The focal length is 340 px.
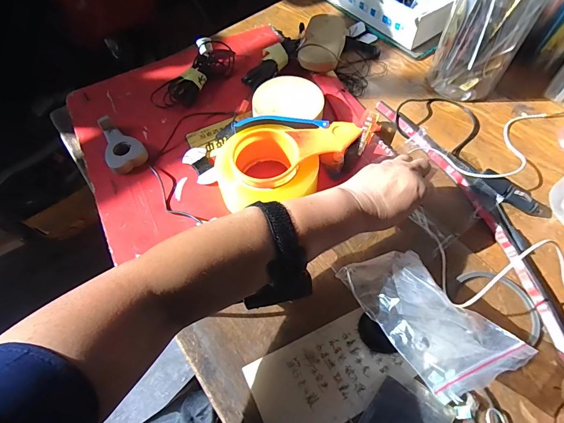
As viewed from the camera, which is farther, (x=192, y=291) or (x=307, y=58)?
(x=307, y=58)

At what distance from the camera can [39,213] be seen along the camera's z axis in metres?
1.09

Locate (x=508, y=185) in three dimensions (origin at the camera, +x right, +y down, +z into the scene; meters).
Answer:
(0.265, -0.031, 0.419)

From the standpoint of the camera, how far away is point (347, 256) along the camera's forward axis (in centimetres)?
40.2

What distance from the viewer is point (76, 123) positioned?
52.2cm

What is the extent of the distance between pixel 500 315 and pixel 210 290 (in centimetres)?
30.4

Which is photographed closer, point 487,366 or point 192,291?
point 192,291

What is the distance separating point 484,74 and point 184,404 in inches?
25.57

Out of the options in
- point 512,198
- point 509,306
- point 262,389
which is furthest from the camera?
point 512,198

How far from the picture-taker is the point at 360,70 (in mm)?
565

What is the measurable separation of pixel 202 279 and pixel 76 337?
86 mm

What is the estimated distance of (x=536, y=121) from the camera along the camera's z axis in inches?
19.72

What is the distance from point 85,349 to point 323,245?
0.20 meters

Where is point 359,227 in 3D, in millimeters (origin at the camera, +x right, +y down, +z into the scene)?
(74, 16, 334)

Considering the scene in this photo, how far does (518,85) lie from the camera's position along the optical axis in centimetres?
57.7

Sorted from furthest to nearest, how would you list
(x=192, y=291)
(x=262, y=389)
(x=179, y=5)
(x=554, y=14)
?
(x=179, y=5) > (x=554, y=14) > (x=262, y=389) > (x=192, y=291)

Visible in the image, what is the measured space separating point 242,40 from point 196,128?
223mm

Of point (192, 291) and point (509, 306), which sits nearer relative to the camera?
point (192, 291)

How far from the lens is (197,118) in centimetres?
48.3

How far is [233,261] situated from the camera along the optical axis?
25.7 cm

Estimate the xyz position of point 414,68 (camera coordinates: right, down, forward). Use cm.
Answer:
(21.2, -23.1, 56.5)

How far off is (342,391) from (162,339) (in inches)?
7.13

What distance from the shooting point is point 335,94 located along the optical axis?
0.52m
